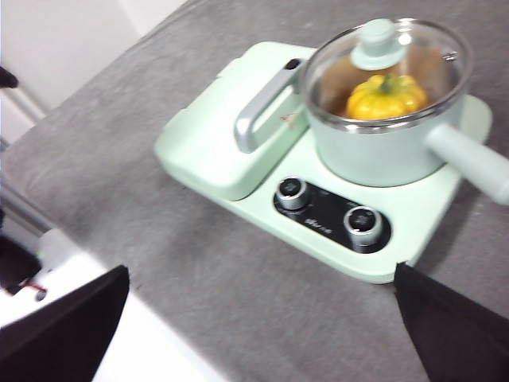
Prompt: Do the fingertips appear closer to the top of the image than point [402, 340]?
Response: Yep.

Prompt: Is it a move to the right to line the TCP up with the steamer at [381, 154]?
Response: Yep.

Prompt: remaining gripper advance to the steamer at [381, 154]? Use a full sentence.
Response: Looking down the gripper's axis, the fingertips are behind the steamer at [381, 154] by 0.220 metres.

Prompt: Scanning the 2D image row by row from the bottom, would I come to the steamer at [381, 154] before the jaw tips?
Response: Nope.

